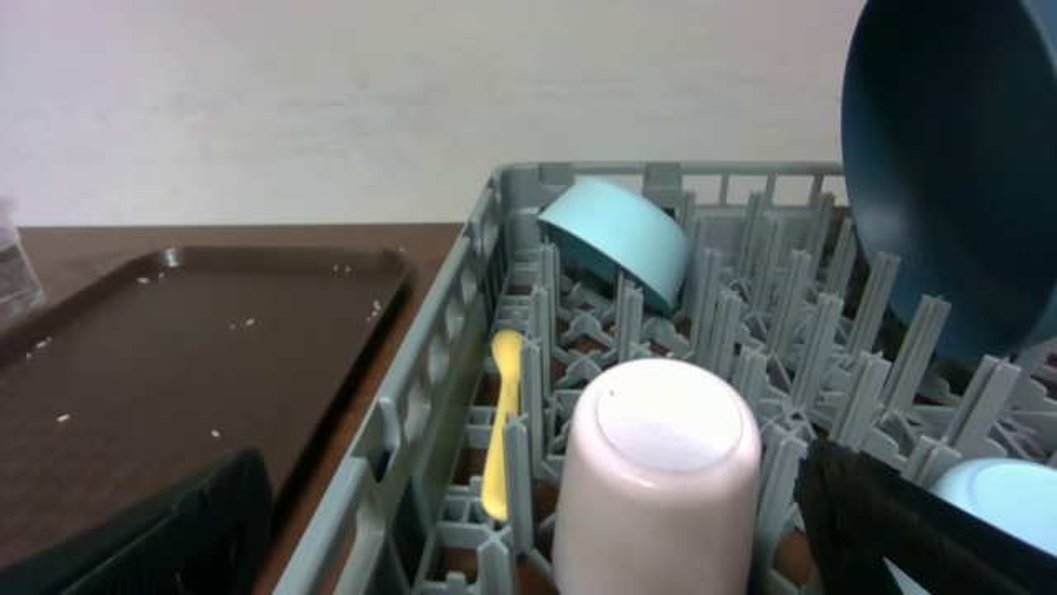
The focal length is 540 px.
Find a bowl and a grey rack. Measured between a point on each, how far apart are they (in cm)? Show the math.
Bowl: at (611, 230), depth ≈ 34.4 cm
Grey rack: at (780, 324), depth ≈ 37.0 cm
Difference in the image plane ≈ 13.6 cm
Depth difference = 37.0 − 34.4 = 2.6 cm
Straight-line distance = √(difference in the image plane² + depth difference²) = √(13.6² + 2.6²) = 13.8 cm
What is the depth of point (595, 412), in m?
0.169
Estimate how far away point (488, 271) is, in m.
0.406
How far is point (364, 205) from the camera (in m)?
0.630
